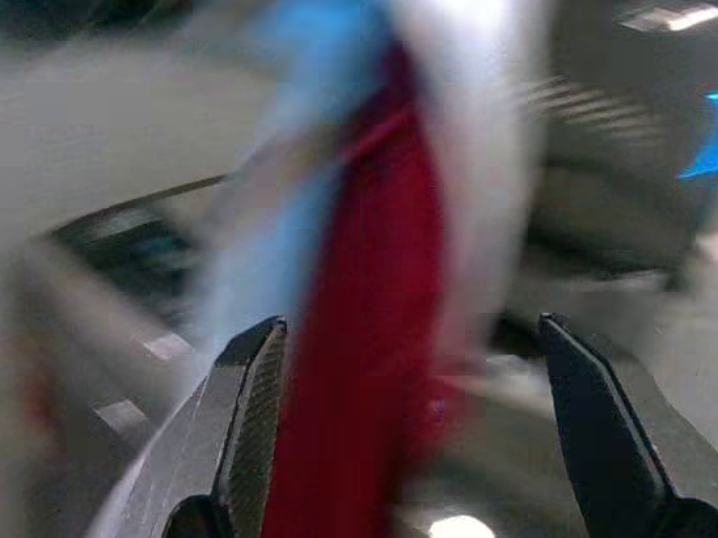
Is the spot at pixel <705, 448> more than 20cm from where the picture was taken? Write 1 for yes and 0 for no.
0
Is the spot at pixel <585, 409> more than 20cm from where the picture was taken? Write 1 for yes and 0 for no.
0
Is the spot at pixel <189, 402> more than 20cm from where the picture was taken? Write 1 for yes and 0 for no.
0
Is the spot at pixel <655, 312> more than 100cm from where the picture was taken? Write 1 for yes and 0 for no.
0
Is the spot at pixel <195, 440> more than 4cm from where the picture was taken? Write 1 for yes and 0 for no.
1
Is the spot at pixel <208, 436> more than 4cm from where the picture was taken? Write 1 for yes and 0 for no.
1
